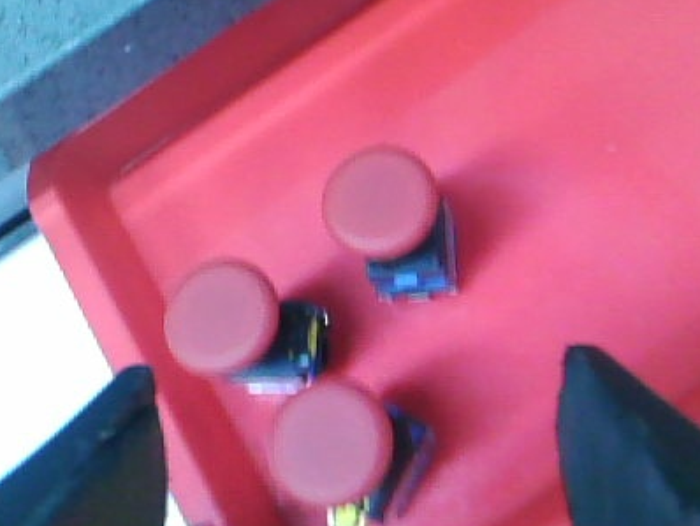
**Please tell me the depth of pixel <373, 500> as seen from the camera.
Options: 0.083 m | 0.289 m | 0.191 m | 0.126 m**
0.289 m

**Please tell me the depth of pixel <473, 379> as seen from the camera.
Options: 0.328 m | 0.595 m**
0.328 m

**Please tell me the depth of pixel <261, 65> as seen from the camera.
Options: 0.234 m | 0.089 m | 0.144 m | 0.379 m**
0.379 m

